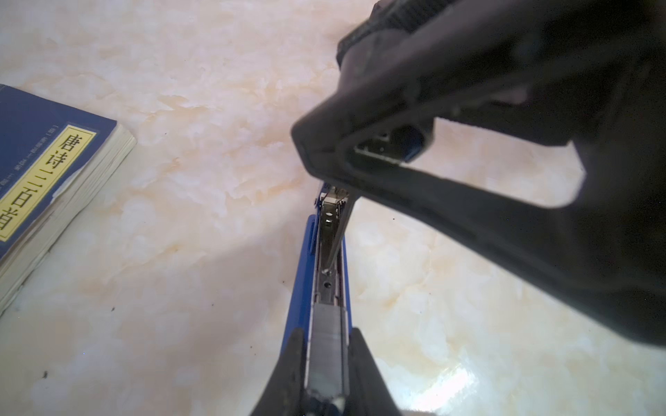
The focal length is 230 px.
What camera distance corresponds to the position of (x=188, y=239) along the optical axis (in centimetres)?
19.1

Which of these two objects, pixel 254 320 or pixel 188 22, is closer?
pixel 254 320

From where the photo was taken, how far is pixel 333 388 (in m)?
0.064

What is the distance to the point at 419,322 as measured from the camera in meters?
0.191

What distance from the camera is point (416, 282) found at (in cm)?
20.2

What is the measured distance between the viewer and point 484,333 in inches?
7.64

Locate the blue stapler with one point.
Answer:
(299,288)

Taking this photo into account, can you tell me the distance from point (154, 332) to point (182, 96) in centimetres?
20.6

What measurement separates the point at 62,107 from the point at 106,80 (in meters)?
0.052

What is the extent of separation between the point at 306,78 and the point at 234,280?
217 mm

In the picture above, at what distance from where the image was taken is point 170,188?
204mm

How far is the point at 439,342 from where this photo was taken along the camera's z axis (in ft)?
0.614

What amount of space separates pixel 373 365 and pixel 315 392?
17 mm

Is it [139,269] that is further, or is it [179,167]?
[179,167]

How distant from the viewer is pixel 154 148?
0.216 metres

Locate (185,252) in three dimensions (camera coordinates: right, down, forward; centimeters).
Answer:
(-11.2, 3.4, 18.7)

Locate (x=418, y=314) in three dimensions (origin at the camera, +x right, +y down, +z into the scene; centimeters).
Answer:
(7.7, 8.3, 19.3)

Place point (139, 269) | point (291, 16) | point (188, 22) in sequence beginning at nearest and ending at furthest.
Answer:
point (139, 269), point (188, 22), point (291, 16)

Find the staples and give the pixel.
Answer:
(327, 349)
